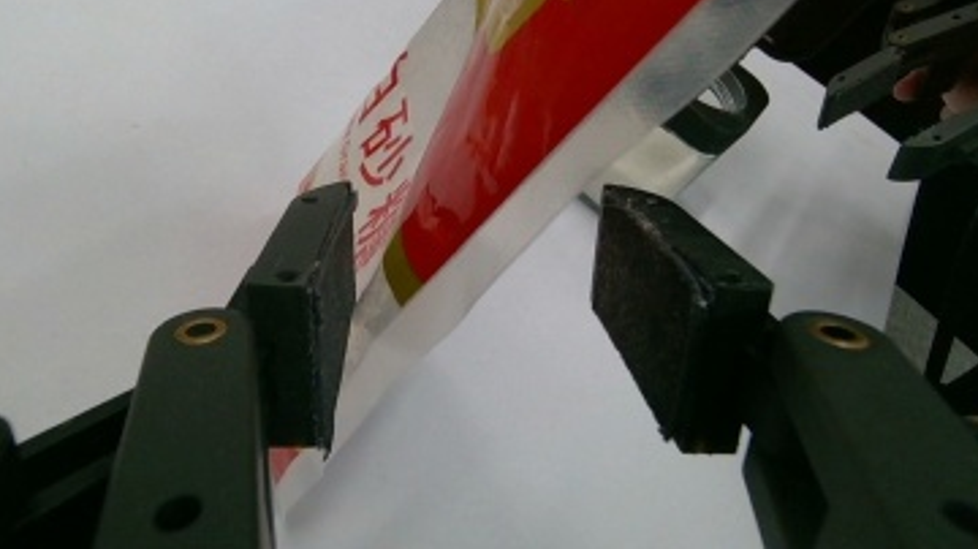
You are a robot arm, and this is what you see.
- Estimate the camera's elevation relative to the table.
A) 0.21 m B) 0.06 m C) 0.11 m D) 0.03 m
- A
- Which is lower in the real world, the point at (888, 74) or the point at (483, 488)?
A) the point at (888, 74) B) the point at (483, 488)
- B
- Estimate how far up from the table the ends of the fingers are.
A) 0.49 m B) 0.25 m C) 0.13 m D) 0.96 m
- C
